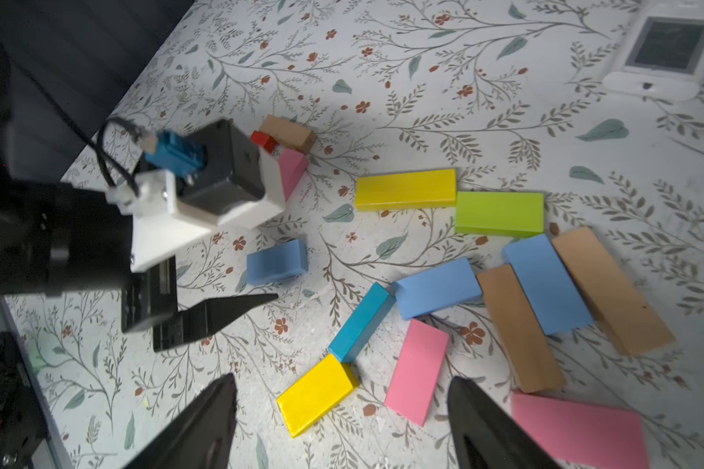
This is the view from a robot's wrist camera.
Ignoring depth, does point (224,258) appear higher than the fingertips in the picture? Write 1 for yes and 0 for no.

1

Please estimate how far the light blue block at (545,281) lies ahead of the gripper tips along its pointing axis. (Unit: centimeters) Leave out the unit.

9.6

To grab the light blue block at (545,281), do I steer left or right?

right

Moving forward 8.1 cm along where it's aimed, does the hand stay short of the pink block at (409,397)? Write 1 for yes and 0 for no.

0

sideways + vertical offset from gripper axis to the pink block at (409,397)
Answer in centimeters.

right 4.3, then down 9.4

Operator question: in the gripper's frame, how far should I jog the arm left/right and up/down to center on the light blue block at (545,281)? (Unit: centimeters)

right 13.5, then down 2.4

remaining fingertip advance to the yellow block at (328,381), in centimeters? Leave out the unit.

8.4

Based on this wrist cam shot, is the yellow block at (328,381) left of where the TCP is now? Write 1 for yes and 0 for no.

1

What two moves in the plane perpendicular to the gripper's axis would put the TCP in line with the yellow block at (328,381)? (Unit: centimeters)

left 1.4, then down 10.4

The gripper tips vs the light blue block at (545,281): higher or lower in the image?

lower

